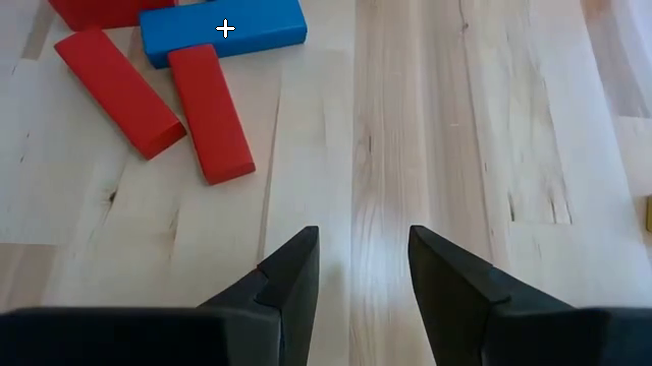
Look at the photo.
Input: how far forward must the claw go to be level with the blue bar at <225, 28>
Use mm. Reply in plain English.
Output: The blue bar at <225, 28> lies ahead of the gripper tips, along the gripper axis, by 109 millimeters.
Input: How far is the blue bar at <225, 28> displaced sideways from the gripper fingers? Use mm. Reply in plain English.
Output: The off-center distance of the blue bar at <225, 28> from the gripper centerline is 71 millimeters left.
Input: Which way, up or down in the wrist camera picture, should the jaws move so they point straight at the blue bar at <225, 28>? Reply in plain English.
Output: In image space, the end effector points at the blue bar at <225, 28> after moving up.
